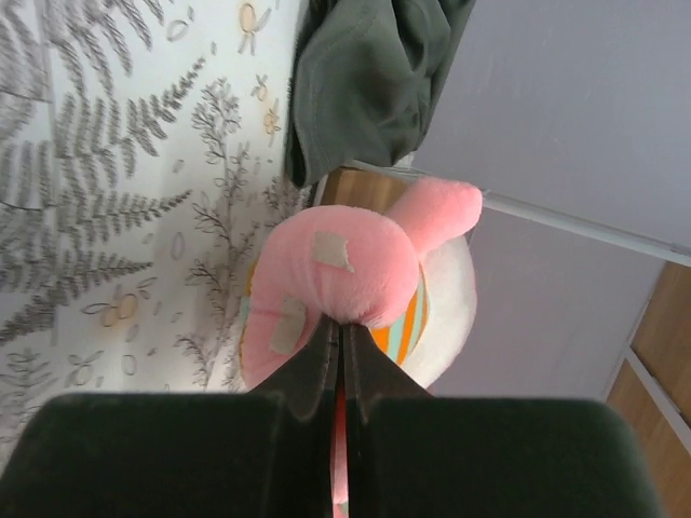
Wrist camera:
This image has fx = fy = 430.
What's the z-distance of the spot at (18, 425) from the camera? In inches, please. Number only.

4.6

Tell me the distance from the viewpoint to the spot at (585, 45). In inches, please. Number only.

14.7

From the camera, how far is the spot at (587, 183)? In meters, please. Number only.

0.393

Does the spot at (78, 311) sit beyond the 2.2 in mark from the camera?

yes

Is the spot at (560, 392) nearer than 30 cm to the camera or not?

no

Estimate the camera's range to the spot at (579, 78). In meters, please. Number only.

0.379

